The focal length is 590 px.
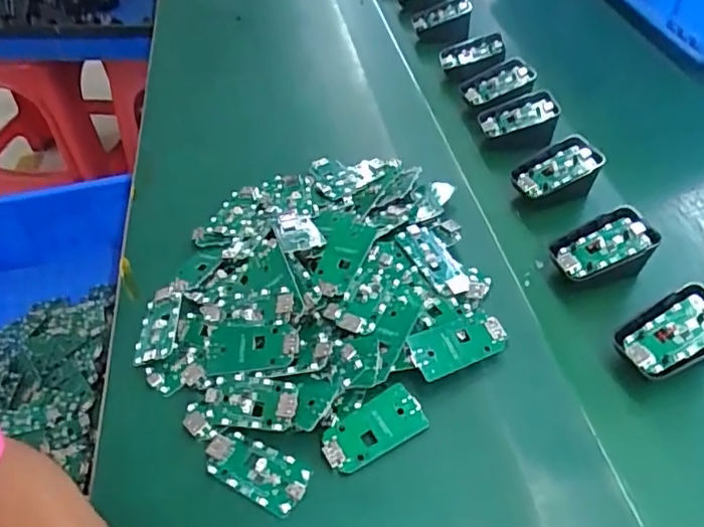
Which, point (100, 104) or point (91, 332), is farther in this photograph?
point (100, 104)

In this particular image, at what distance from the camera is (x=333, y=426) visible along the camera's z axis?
351 mm

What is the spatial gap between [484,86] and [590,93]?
0.164 m

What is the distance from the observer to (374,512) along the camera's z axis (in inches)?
12.89

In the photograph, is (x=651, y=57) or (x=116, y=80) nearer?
(x=651, y=57)

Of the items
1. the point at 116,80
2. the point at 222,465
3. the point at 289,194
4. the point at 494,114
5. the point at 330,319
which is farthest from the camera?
the point at 116,80

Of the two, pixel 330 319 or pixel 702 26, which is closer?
pixel 330 319

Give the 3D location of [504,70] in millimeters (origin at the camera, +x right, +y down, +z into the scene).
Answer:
(157, -198, 609)

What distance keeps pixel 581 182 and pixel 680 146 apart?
297mm

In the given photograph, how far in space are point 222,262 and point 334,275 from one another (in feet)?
0.313

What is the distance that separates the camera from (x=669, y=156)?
0.704 meters

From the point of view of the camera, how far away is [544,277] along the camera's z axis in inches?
17.59

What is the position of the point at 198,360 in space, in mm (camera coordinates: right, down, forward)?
(-102, 65, 394)

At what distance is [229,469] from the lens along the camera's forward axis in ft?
1.133

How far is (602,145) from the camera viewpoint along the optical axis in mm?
707

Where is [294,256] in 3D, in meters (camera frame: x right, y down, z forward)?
(-0.040, -0.005, 0.412)

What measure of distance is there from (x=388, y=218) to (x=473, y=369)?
132mm

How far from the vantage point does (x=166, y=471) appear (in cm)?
35.0

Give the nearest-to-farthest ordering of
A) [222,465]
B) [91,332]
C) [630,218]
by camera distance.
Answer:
1. [222,465]
2. [630,218]
3. [91,332]

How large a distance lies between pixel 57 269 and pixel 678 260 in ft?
3.051

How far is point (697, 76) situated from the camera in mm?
682

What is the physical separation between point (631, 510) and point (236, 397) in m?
0.231

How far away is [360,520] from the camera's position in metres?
0.325
